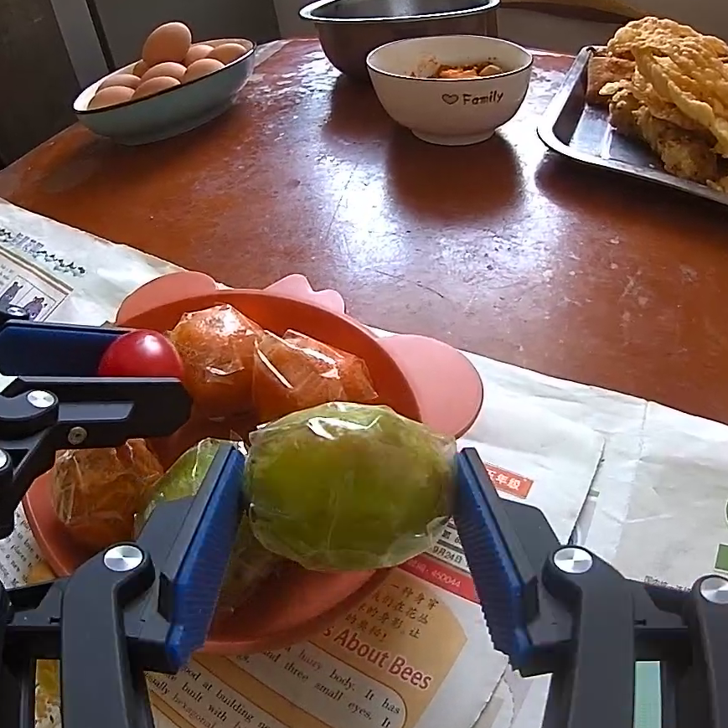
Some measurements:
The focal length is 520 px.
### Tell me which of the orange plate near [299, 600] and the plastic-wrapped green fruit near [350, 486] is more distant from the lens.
Comparing the orange plate near [299, 600] with the plastic-wrapped green fruit near [350, 486], the object at greater depth is the orange plate.

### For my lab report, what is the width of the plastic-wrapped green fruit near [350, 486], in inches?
The real-world width of the plastic-wrapped green fruit near [350, 486] is close to 1.8 inches.

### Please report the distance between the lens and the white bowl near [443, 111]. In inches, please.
From the lens, the white bowl near [443, 111] is about 11.7 inches away.

